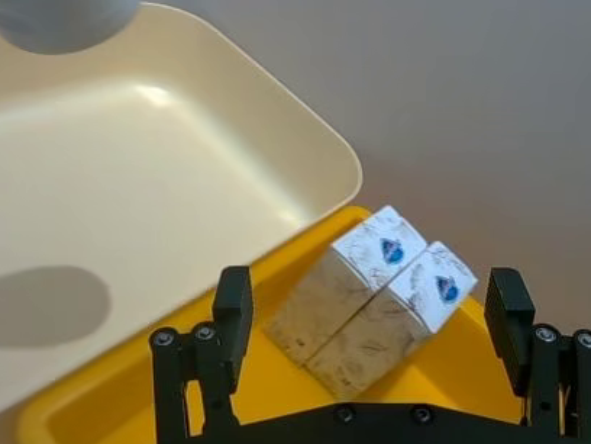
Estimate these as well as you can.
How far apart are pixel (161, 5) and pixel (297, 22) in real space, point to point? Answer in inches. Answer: 6.3 inches
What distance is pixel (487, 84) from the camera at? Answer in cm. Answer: It's about 33.4 centimeters away.
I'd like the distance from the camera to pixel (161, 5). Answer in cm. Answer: Close to 50.4 centimeters.
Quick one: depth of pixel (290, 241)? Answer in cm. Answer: It's about 34.1 centimeters away.
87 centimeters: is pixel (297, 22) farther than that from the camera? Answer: no
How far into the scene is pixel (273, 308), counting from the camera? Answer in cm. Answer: The depth is 36.5 centimeters.
